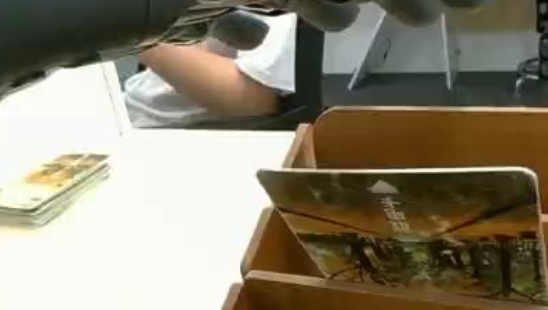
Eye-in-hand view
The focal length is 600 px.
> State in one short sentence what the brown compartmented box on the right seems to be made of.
The box seems to be made of wood.
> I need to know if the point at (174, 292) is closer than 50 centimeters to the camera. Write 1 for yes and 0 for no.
1
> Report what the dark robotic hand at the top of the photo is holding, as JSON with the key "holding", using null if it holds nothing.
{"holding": null}
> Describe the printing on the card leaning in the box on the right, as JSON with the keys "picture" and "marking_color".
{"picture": "outdoor scene with trees and a bicycle", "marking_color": "white"}
